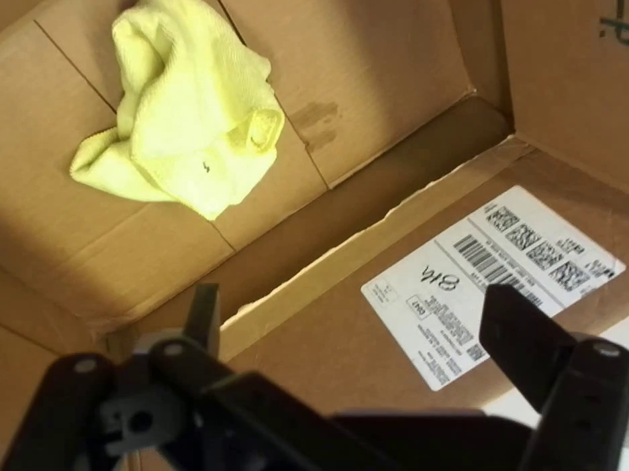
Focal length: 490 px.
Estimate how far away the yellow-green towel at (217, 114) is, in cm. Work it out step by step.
Actual size ≈ 13.2 cm
Endpoints: (121, 86), (281, 133)
Size in the image = √((281 − 121)² + (133 − 86)²) = 167 px
Distance = focal length × actual size / size in the image = 490 × 13.2 / 167 = 38.7 cm
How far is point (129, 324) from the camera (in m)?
0.539
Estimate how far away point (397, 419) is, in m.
0.095
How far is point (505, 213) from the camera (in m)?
0.400
